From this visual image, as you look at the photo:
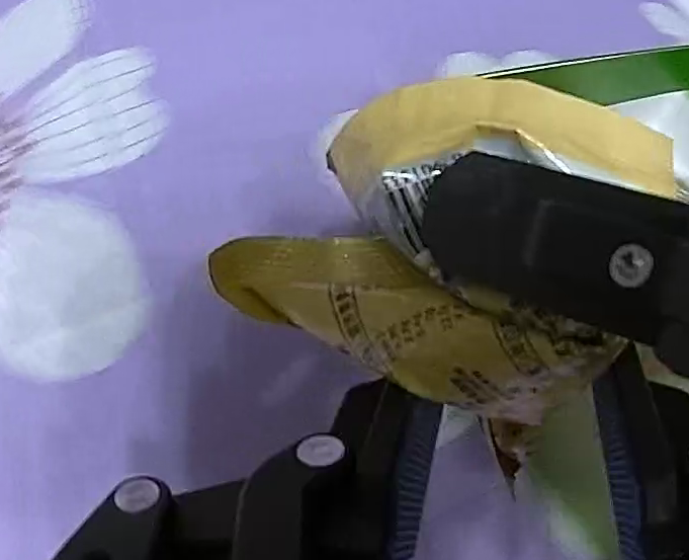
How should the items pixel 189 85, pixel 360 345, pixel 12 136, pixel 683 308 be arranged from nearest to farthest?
pixel 683 308
pixel 360 345
pixel 12 136
pixel 189 85

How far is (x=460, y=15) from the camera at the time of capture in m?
0.352

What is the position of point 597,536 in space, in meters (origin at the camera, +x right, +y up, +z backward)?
(0.079, -0.091, -0.188)

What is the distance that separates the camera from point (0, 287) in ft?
0.690

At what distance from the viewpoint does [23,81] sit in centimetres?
26.1

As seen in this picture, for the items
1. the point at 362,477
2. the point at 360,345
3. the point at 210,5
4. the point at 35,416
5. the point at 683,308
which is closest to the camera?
the point at 683,308

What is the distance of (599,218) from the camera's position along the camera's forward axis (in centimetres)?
6.8

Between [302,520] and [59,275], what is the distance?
0.592 ft

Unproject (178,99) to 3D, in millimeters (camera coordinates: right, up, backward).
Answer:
(-80, 79, -275)

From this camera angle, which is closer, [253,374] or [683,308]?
[683,308]

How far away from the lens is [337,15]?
327mm

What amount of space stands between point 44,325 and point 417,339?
160 millimetres

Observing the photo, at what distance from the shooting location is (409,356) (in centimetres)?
10.6

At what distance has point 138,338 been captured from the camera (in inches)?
8.37

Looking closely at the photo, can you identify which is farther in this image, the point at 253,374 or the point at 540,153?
the point at 253,374

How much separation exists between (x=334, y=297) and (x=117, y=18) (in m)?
0.254

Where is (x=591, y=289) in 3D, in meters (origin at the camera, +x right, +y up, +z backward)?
(0.029, -0.001, -0.069)

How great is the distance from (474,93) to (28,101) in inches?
9.35

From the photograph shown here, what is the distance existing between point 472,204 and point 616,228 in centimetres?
2.2

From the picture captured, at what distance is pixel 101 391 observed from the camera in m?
0.200

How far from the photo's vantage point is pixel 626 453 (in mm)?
79

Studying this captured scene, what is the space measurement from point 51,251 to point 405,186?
17.4 cm

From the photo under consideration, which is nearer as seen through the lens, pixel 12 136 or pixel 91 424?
pixel 91 424
